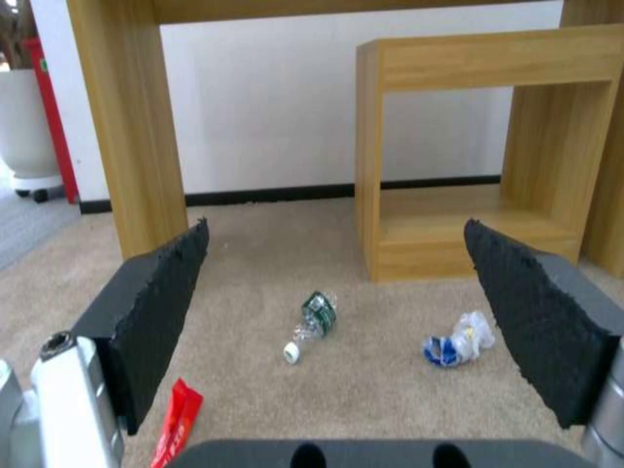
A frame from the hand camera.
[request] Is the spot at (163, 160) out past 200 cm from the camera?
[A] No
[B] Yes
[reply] A
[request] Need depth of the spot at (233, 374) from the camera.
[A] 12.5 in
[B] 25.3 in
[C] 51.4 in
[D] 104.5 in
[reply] B
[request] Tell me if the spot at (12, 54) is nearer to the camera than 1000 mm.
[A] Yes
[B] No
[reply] B
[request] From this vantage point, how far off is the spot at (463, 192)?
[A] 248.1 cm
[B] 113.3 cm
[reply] B
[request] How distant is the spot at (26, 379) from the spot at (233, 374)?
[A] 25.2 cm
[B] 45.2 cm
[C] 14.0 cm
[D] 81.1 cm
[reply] B
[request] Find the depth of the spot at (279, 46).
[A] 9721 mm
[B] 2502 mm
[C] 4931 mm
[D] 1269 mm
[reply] D
